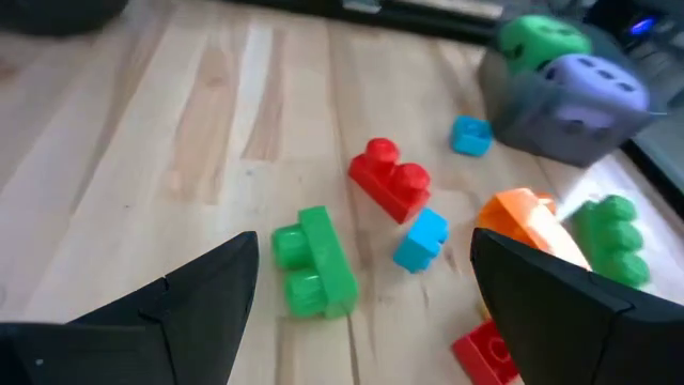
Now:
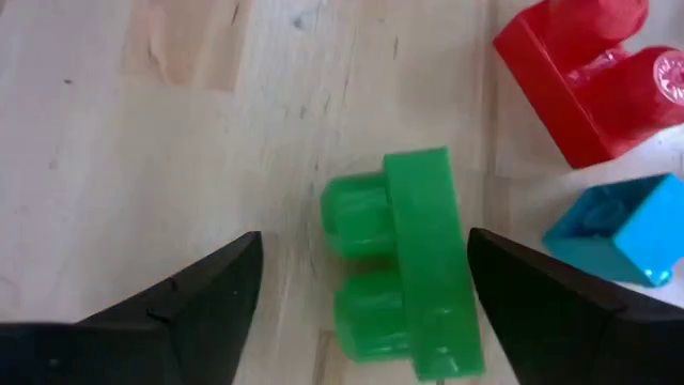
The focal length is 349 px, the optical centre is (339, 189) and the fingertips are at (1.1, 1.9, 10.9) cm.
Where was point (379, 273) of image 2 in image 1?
[304, 268]
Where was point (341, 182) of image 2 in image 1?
[279, 229]
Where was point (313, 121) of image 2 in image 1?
[261, 215]
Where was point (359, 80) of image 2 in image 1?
[283, 196]
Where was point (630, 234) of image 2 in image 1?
[415, 233]
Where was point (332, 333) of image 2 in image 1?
[284, 317]
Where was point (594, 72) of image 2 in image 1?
[390, 177]
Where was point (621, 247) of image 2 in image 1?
[413, 238]
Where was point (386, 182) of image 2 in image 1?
[300, 225]
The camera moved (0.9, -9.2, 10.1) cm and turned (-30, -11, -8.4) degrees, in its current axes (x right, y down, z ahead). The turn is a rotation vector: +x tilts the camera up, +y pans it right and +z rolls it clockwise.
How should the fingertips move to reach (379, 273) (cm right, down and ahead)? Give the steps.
In image 1: (304, 268)
Lens distortion: small
With the camera's turn undone = (304, 268) rotated by (30, 11, 8.4) degrees = (375, 80)
Shift in y = 80 - 273 = -193 px
Pixels from centre = 80 - 189 = -109 px
Depth = (focal length × move down - pixels from centre × move ahead) / shift = (349 × (-9.2) - (-109) × 10.1) / (-193) = (-3210.8 - (-1100.9)) / (-193) = -2109.9 / (-193) = 10.9 cm
Right of the camera = (x - centre x) × depth / focal length = (379 - 339) × 10.9 / 349 = 1.2 cm
Down from the camera = (y - centre y) × depth / focal length = (273 - 189) × 10.9 / 349 = 2.6 cm
From the fingertips = (right, down, depth) - fingertips = (1.2, 2.6, 10.9) - (1.1, 1.9, 10.9) = (0.1, 0.7, 0.0) cm
Between the fingers? yes
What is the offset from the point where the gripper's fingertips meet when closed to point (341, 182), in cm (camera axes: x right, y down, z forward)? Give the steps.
In image 1: (279, 229)
Lens distortion: small
With the camera's turn undone = (279, 229) rotated by (30, 11, 8.4) degrees = (355, 33)
Shift in y = 33 - 182 = -149 px
Pixels from centre = 33 - 189 = -156 px
Depth = (focal length × move down - pixels from centre × move ahead) / shift = (349 × (-9.2) - (-156) × 10.1) / (-149) = (-3210.8 - (-1575.6)) / (-149) = -1635.2 / (-149) = 11.0 cm
Right of the camera = (x - centre x) × depth / focal length = (341 - 339) × 11.0 / 349 = 0.1 cm
Down from the camera = (y - centre y) × depth / focal length = (182 - 189) × 11.0 / 349 = -0.2 cm
From the fingertips = (right, down, depth) - fingertips = (0.1, -0.2, 11.0) - (1.1, 1.9, 10.9) = (-1.0, -2.1, 0.1) cm
Between the fingers? no
